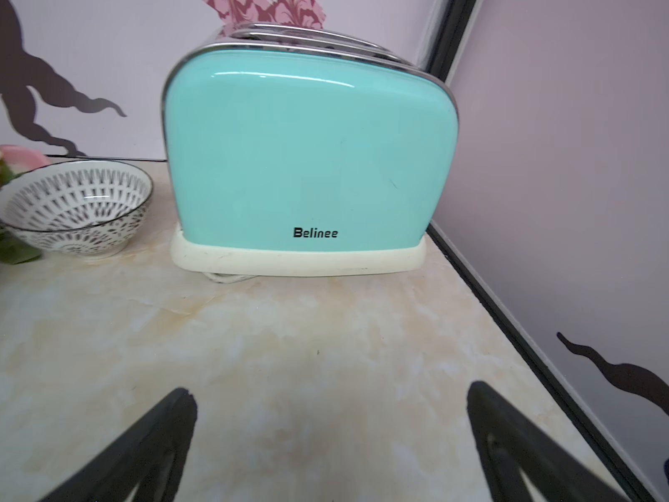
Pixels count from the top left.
Prompt: What depth does the camera see the point at (592, 456) at? Report lengths in cm. No need to be exact. Write numbers in words.
Response: twenty-four centimetres

Prompt: How far off is the point at (92, 472) from whoever took this picture? Report lengths in cm. No need to be exact. Write numbers in words.
Response: six centimetres

Prompt: From the camera's point of view, which is nearer: the point at (552, 341) or the point at (354, 230)?
Response: the point at (354, 230)

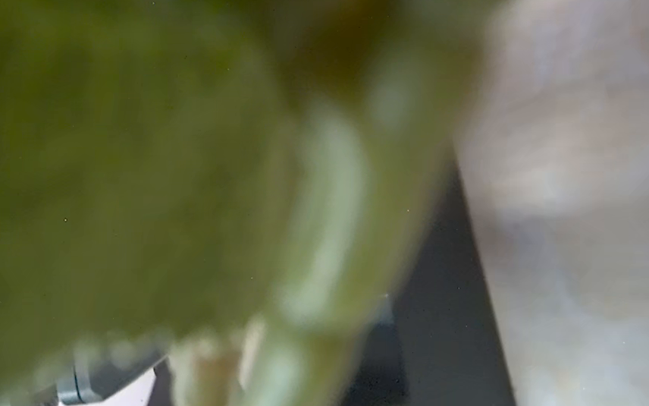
Prompt: What depth does the camera see the point at (547, 149) at? Report lengths in cm. No need to be exact. Write numbers in words.
Response: fourteen centimetres

Prompt: How far off is the point at (536, 159) from whoever took this picture? Report lengths in cm. No need to be exact. Write numbers in words.
Response: fourteen centimetres

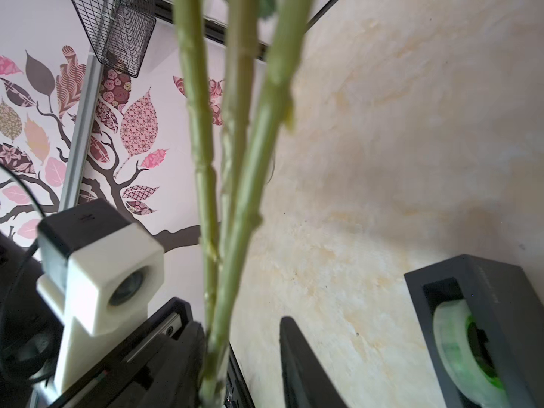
Prompt: What depth does the camera see the point at (361, 115) at? Report lengths in cm. No need to be exact. Write numbers in words.
Response: thirty-seven centimetres

Prompt: How far off is the point at (336, 302) from whoever took this picture? Report lengths in cm. No need to be exact. Write numbers in words.
Response: thirty-four centimetres

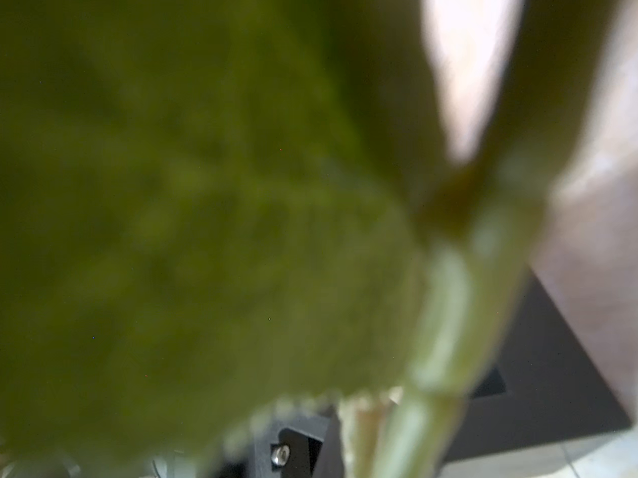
Prompt: What depth does the camera see the point at (621, 290) at? Report lengths in cm. No need to be exact. Write numbers in words.
Response: nine centimetres

Prompt: How far off is the point at (557, 210) from whoever took this picture? Report lengths in cm. No need to be exact. Write numbers in words.
Response: eleven centimetres

